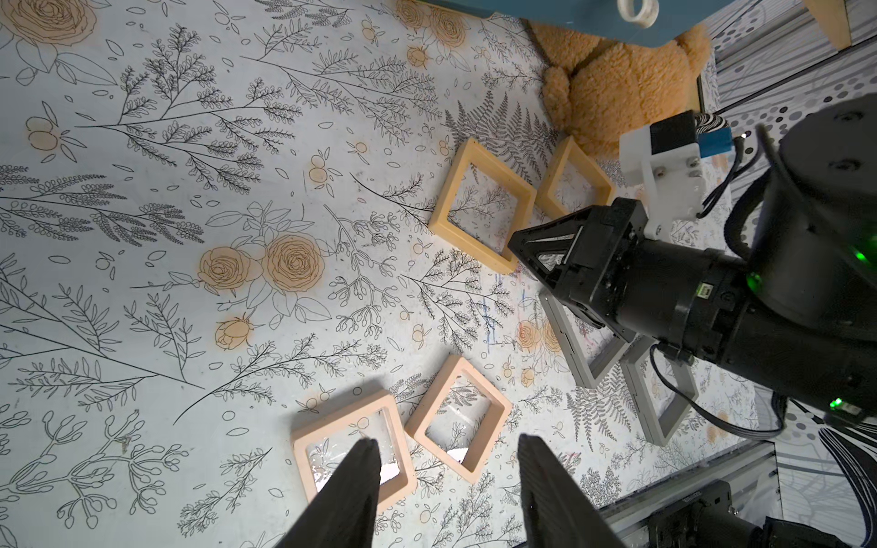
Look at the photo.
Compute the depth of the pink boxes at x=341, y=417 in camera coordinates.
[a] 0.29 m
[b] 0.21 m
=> b
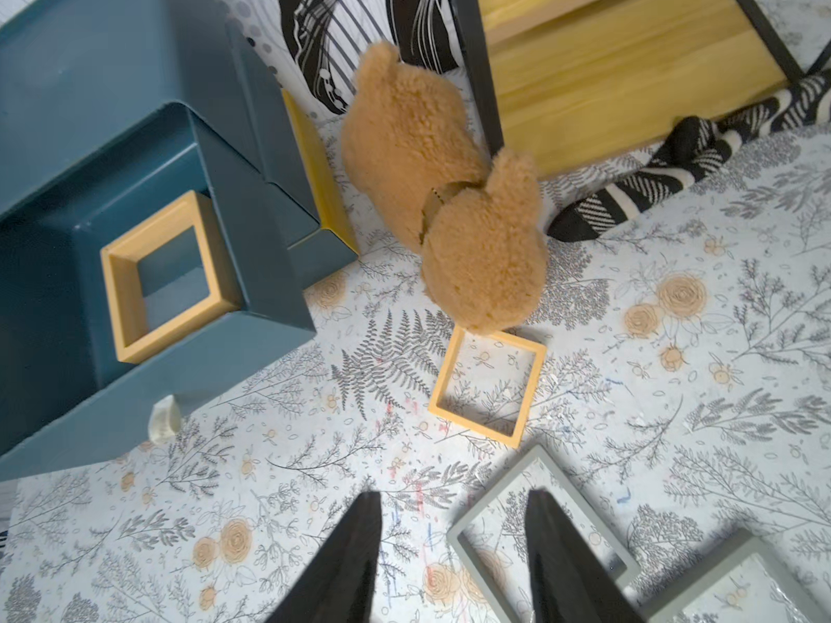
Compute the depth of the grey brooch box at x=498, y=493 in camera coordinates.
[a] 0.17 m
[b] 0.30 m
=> b
